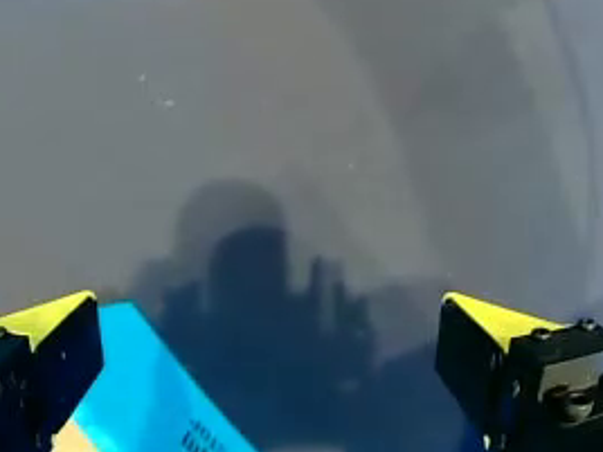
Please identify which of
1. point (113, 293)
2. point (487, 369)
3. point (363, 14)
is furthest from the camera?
point (363, 14)

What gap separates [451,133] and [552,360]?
0.895 ft

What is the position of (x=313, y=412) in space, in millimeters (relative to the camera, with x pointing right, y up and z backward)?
(9, -126, -302)

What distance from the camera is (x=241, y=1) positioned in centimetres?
31.6

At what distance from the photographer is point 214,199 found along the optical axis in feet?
1.00

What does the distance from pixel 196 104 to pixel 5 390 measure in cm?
26.8

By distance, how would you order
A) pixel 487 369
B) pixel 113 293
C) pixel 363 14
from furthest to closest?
pixel 363 14 > pixel 113 293 > pixel 487 369

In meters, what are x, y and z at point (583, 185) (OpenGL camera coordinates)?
(0.224, 0.021, -0.330)

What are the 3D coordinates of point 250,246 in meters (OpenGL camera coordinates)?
(-0.032, -0.013, -0.305)

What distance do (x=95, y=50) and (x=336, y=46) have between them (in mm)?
176

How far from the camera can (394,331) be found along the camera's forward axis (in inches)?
12.20

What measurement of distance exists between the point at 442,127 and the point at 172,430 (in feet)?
0.85

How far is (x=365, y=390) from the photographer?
1.002 ft

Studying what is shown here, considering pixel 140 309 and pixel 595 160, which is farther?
pixel 595 160

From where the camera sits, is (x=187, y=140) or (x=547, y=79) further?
(x=547, y=79)

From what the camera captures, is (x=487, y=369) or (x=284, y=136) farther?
(x=284, y=136)

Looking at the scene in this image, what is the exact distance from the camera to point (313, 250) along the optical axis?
0.31m

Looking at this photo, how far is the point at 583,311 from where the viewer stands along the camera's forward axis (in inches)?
12.74

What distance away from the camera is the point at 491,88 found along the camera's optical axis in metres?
0.33

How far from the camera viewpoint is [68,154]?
0.977 feet

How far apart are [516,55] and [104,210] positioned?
328 mm

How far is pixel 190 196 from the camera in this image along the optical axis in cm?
30.4

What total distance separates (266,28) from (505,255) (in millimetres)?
237
